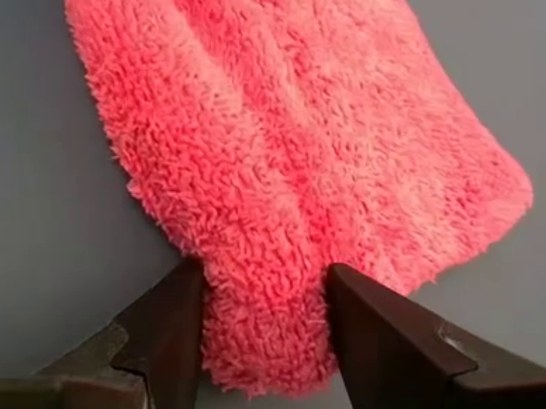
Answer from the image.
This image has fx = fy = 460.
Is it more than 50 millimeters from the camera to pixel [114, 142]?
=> Yes
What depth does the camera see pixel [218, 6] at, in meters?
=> Close to 0.116 meters.
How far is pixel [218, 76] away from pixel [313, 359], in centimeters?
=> Estimated: 6.9 centimeters.
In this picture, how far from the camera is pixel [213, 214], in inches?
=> Maybe 4.0 inches.
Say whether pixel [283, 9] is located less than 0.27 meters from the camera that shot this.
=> Yes
